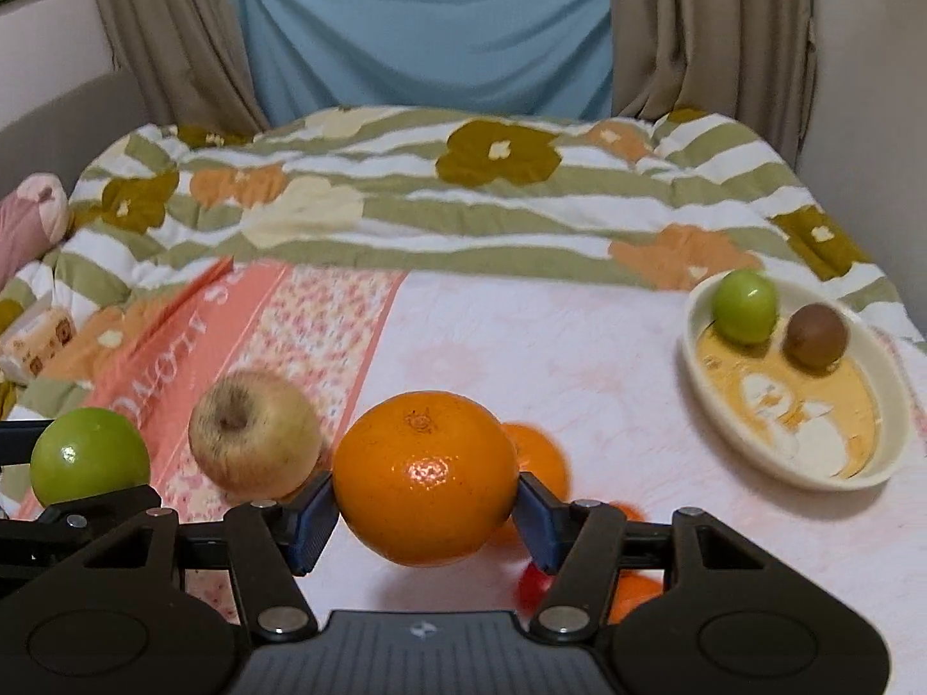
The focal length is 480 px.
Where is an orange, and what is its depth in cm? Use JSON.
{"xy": [425, 477], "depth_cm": 11.5}
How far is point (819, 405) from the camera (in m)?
0.247
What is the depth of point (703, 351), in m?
0.293
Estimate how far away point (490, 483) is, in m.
0.118
